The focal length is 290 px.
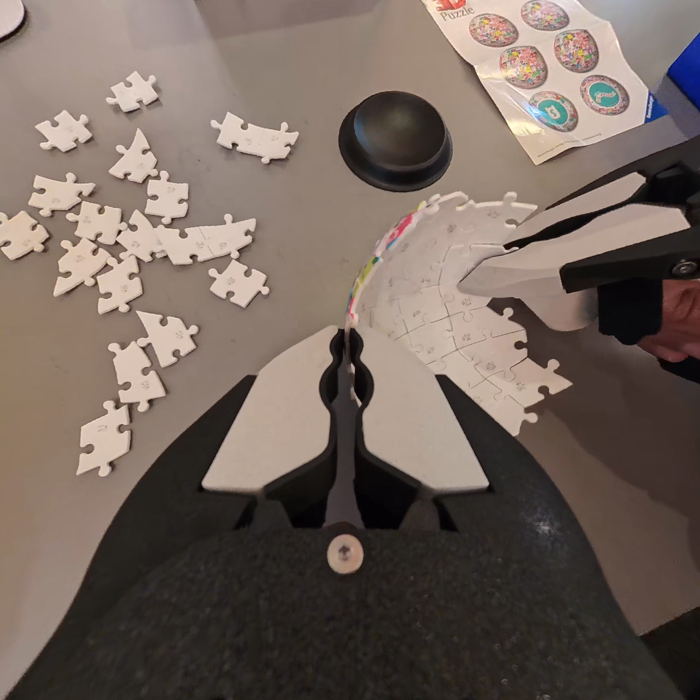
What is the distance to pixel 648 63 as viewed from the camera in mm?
276

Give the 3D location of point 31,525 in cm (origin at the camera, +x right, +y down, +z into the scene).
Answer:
(-17.5, 9.7, 16.1)

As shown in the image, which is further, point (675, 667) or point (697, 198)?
point (675, 667)

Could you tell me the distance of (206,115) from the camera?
0.751ft

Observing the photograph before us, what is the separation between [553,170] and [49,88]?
0.401 m

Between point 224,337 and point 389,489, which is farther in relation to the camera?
point 224,337

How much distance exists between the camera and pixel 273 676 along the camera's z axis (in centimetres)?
3.8

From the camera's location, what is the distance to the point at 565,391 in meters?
0.200

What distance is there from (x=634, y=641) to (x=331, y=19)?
404 millimetres

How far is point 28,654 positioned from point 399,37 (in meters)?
0.493

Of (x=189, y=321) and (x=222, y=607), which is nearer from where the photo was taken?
(x=222, y=607)

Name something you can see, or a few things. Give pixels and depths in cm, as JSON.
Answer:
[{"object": "grey table", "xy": [303, 234], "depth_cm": 21.3}, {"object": "black stand", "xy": [394, 140], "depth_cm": 22.1}, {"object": "half-built ball", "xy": [435, 299], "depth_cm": 18.4}]

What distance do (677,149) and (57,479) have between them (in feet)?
1.201

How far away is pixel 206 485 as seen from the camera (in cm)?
6.3

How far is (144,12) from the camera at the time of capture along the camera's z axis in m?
0.247

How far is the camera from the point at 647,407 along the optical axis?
201 millimetres

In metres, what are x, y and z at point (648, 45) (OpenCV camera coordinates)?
(0.285, -0.291, 0.281)

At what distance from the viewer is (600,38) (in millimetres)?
273
